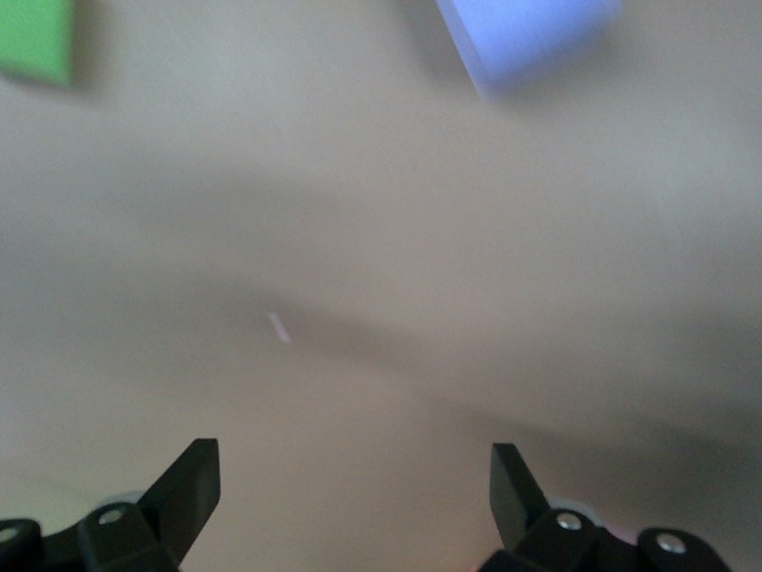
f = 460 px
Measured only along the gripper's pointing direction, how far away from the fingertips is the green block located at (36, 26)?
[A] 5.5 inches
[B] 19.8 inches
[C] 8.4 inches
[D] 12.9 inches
[A] 5.5 inches
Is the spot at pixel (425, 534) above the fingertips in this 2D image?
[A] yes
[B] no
[B] no
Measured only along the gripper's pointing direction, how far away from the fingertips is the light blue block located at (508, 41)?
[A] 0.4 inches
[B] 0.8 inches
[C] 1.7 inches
[C] 1.7 inches
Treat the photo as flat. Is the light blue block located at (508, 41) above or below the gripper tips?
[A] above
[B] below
[A] above
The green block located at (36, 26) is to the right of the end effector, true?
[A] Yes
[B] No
[B] No
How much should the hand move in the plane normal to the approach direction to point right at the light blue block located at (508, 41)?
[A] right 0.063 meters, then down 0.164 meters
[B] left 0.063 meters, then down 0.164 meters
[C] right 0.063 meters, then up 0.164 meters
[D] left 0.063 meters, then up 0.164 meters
[C] right 0.063 meters, then up 0.164 meters
